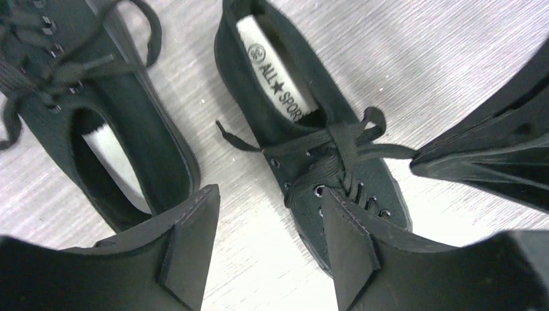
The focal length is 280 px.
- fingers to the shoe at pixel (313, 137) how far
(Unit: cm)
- 4.2 cm
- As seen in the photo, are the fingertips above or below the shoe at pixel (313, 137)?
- below
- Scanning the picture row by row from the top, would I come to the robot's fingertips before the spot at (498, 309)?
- yes
